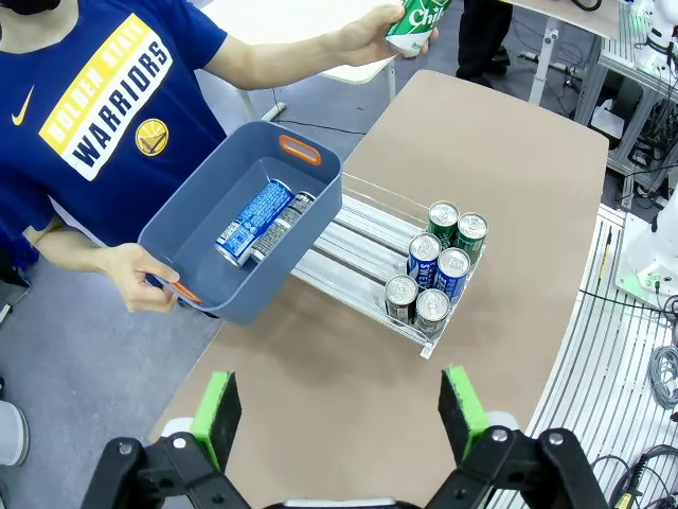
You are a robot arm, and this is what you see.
Determine whether the tub located at x=200, y=202 is positioned farther from the camera than point x=83, y=477.
A: Yes B: No
B
Determine whether the blue can located at x=251, y=220 is positioned farther from the camera than point x=269, y=75.
A: No B: Yes
A
Determine whether point x=344, y=424 is positioned farther from the camera than point x=69, y=398.
A: No B: Yes
A
